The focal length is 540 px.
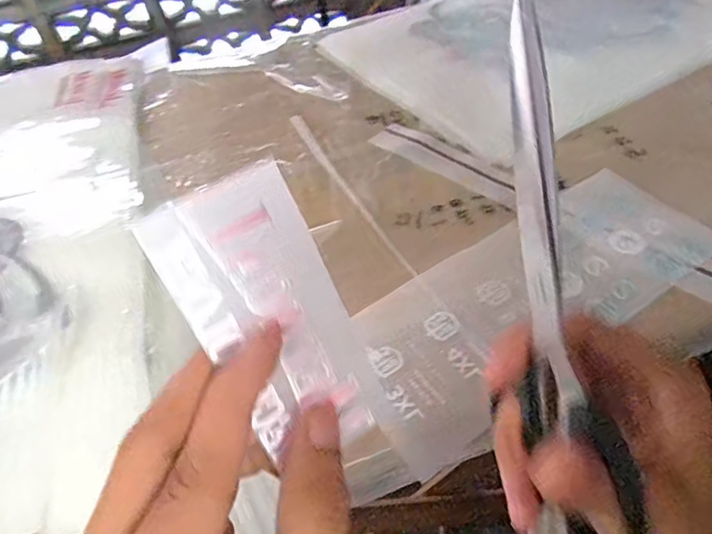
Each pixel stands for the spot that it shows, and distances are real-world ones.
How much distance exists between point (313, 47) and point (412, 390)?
0.471 m

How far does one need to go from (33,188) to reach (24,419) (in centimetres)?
24.6

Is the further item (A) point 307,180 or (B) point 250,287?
(A) point 307,180

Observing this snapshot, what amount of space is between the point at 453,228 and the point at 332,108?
20.5cm

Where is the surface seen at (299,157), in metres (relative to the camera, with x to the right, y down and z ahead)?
(-0.052, -0.101, 0.499)

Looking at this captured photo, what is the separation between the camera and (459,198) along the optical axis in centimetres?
44.2

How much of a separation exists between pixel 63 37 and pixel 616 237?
86.46 inches

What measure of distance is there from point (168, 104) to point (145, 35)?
1.824 metres

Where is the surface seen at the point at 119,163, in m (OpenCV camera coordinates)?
(-0.221, -0.097, 0.516)

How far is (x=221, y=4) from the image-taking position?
2.159 m

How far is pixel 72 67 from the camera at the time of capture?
0.654 meters

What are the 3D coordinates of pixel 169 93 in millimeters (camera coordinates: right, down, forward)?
(-203, -190, 599)

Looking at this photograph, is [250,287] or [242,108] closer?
[250,287]

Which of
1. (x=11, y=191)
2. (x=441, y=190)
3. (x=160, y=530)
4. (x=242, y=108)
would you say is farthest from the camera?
(x=242, y=108)

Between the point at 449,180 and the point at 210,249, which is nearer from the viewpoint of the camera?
the point at 210,249

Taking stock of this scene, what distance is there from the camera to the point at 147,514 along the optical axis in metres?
0.140

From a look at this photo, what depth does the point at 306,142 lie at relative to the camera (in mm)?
514

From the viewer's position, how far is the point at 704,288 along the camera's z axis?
0.343m

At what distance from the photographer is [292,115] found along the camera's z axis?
544 mm

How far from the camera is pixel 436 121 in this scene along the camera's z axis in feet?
1.674

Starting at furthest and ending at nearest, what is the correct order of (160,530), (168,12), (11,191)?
(168,12), (11,191), (160,530)

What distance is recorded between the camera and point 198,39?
223.9 cm

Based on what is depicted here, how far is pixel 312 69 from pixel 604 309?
1.372ft
